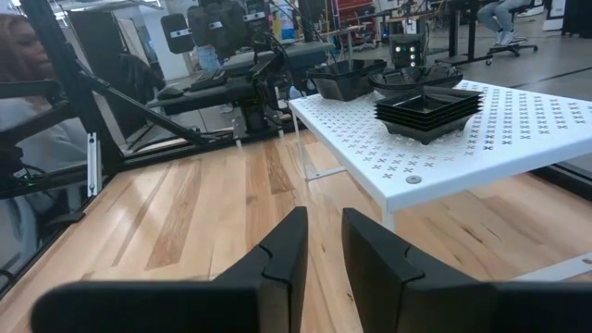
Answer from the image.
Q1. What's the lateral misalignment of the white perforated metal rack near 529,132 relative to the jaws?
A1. Right by 16.8 cm

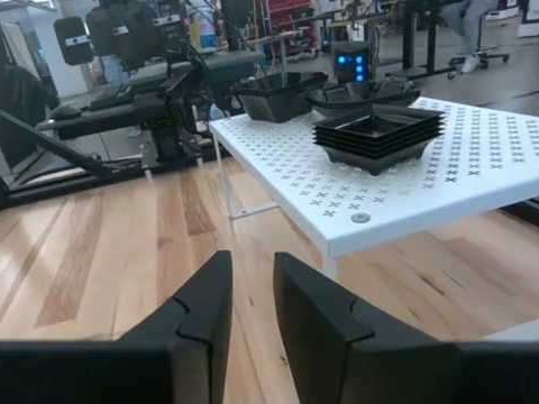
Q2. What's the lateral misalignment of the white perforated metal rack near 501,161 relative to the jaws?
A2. Right by 16.8 cm

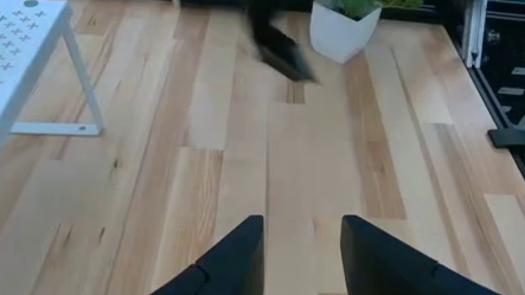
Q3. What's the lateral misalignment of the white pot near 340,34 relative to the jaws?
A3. Right by 7.6 cm

